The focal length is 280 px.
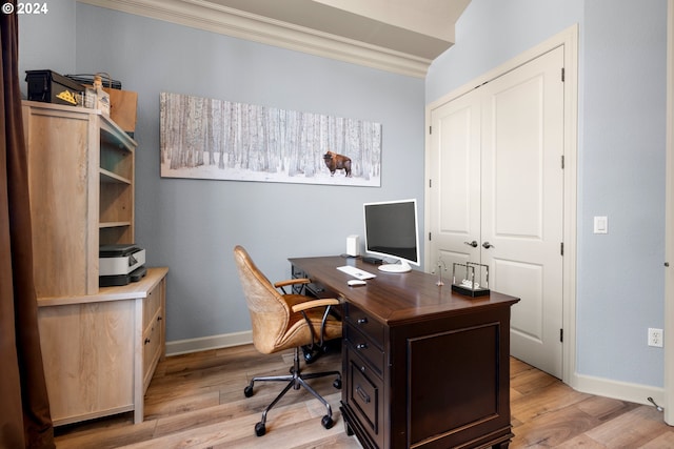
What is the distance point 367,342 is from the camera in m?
1.25

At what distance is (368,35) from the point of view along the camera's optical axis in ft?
8.79

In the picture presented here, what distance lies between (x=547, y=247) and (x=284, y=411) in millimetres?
2098

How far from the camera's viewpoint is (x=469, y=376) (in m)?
1.23

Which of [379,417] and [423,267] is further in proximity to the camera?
[423,267]

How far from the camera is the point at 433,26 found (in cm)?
272

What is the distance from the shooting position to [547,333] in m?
2.08

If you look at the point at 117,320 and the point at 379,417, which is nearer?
the point at 379,417

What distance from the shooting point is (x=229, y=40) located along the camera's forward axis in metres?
2.43

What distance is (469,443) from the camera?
1224 millimetres

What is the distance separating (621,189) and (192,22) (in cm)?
334

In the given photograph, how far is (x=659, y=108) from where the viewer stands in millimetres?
1639

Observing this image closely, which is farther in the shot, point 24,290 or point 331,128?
point 331,128

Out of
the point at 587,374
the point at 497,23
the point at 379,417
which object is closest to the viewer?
the point at 379,417

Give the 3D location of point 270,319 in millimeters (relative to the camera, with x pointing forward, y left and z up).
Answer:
(1529, 362, -513)

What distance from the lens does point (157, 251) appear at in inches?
89.4

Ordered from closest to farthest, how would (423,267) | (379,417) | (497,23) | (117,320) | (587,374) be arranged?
(379,417) < (117,320) < (587,374) < (497,23) < (423,267)

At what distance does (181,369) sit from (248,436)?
95 cm

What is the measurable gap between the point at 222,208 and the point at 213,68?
119 centimetres

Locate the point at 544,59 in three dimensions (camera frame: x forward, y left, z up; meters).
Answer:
(2.05, -1.51, 1.20)

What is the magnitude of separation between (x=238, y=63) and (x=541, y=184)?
8.69 ft

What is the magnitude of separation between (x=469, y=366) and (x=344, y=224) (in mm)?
1795

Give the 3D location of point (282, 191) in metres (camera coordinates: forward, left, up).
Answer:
(2.60, 0.50, 0.30)
